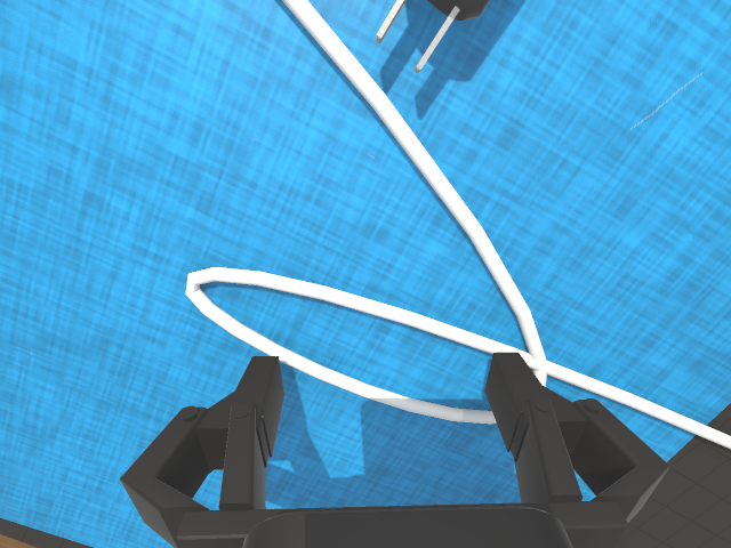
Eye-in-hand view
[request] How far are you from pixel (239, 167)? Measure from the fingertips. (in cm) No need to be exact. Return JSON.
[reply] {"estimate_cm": 9}
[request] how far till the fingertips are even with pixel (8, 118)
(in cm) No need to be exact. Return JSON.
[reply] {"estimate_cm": 3}
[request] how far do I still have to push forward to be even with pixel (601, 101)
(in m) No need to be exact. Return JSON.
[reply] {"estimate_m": 0.02}
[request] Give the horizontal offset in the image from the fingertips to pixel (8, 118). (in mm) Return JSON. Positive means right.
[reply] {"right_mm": -117}
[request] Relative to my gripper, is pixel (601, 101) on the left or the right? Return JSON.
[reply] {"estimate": "right"}
